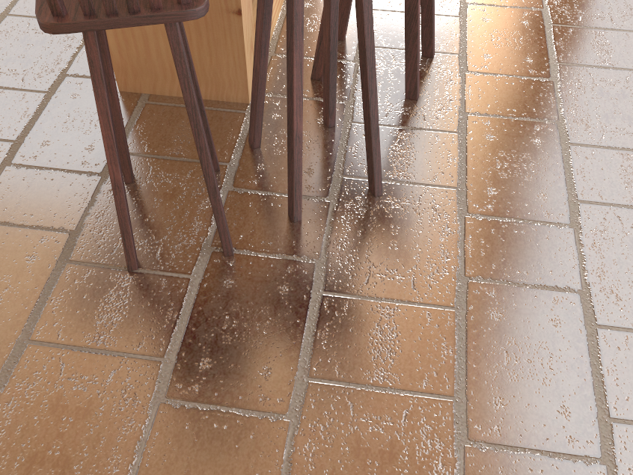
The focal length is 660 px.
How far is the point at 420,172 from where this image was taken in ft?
7.83

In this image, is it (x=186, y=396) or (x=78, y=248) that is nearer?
(x=186, y=396)

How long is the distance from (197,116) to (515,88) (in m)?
1.49

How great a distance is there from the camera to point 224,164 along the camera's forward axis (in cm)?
240

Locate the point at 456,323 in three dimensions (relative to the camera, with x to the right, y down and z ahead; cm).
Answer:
(41, 26, 197)

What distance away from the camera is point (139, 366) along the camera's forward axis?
1.86 metres

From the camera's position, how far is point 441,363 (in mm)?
1878

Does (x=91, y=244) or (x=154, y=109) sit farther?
(x=154, y=109)

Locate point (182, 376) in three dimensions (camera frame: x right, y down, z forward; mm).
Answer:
(-375, 389, 1843)

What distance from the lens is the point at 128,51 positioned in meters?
2.53

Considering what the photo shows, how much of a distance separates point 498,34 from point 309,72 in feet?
2.91

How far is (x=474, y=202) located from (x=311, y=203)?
0.56 metres

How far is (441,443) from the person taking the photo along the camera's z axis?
67.7 inches

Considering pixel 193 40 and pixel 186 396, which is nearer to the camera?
pixel 186 396

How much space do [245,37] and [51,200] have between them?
906 millimetres

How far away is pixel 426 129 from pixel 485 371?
1041 mm

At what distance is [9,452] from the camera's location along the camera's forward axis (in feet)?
5.56

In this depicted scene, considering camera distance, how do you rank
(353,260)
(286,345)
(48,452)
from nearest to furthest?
(48,452) → (286,345) → (353,260)

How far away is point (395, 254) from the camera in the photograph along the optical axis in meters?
2.14

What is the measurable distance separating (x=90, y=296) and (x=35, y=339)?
0.20m

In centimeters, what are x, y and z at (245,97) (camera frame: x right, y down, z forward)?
(-28, -55, 262)

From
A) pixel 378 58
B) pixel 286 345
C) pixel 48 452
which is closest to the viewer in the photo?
pixel 48 452

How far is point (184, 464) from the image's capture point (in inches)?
66.1
